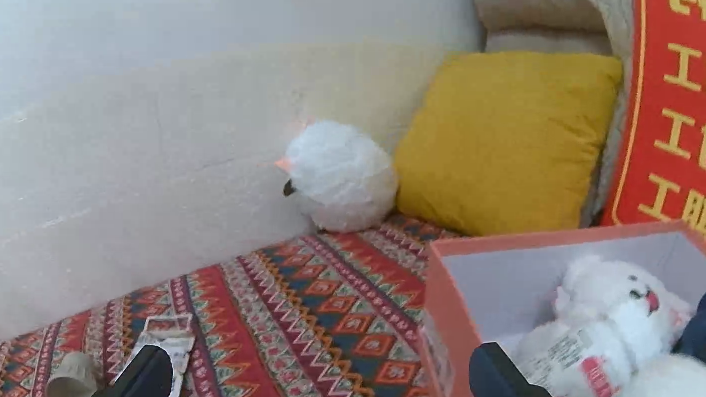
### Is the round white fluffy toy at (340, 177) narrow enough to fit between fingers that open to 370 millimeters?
yes

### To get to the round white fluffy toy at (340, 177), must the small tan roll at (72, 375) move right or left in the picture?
right

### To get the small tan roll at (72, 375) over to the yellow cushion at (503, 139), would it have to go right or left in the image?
right

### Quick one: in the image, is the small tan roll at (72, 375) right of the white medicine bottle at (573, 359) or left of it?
left

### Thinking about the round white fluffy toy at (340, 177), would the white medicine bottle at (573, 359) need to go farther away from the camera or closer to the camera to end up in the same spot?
farther

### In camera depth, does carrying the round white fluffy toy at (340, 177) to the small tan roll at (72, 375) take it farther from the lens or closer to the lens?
closer

